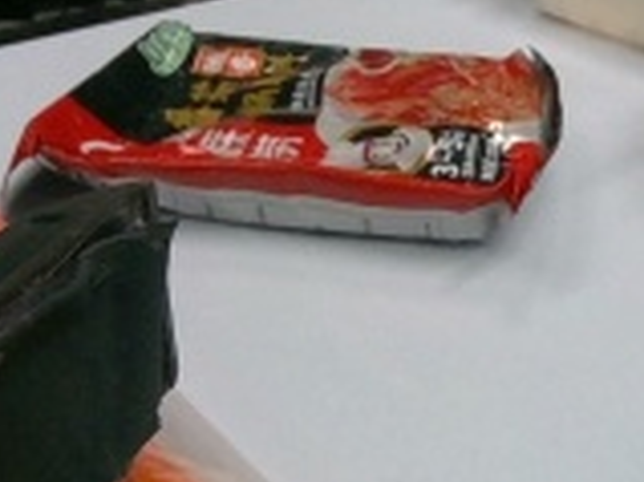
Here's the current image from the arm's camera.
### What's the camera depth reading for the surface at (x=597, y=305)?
294 millimeters

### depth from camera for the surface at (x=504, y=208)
304 millimeters

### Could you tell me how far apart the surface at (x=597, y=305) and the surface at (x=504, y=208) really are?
47 millimeters

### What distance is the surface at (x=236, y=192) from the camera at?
336 millimeters

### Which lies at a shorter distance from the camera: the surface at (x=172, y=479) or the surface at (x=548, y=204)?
the surface at (x=172, y=479)

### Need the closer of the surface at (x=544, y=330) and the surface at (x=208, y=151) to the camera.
the surface at (x=544, y=330)

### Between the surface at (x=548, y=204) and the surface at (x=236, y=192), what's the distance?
123 millimeters

